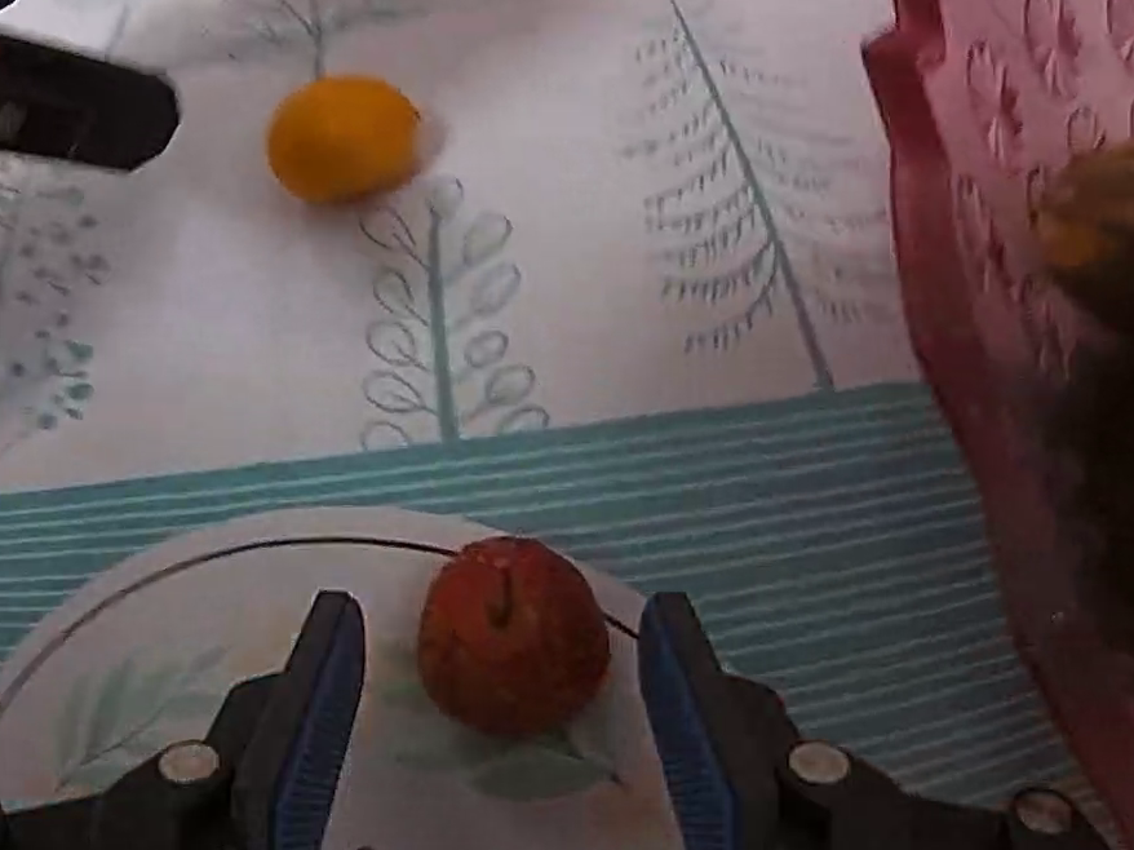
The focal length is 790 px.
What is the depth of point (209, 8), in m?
0.241
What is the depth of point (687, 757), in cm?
8.9
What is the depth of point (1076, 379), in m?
0.126
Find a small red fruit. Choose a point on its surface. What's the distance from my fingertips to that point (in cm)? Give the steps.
Where the fingertips would meet: at (506, 623), depth ≈ 12.9 cm
Small red fruit: at (514, 634), depth ≈ 11.6 cm
Ahead = object depth - fingertip depth = 11.6 - 12.9 = -1.3 cm
Right of the fingertips ≈ 0.1 cm
Down from the fingertips ≈ -0.2 cm
Distance = √(ahead² + right² + down²) = √((-1.3)² + 0.1² + (-0.2)²) = 1.3 cm
